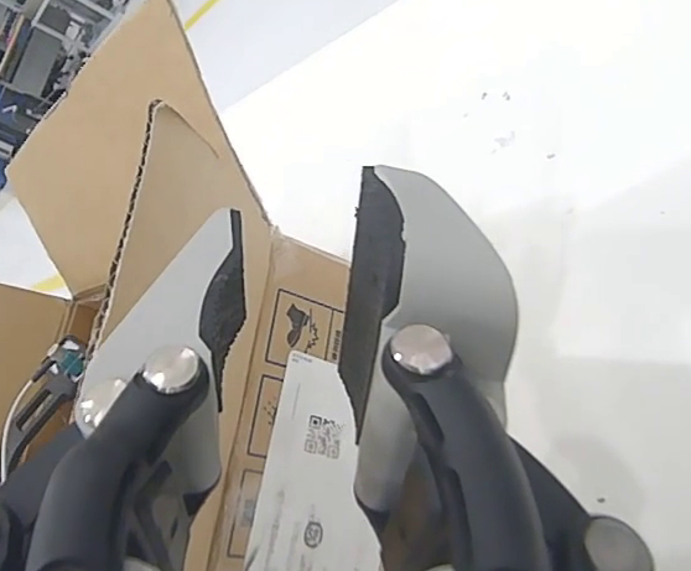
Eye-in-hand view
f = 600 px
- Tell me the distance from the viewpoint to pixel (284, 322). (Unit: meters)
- The estimated depth of pixel (284, 322) from the camera is 0.271 meters.
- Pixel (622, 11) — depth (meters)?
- Looking through the camera, pixel (622, 11) is about 0.344 meters away.
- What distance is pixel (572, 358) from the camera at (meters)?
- Pixel (572, 358) has a depth from the camera of 0.313 meters.
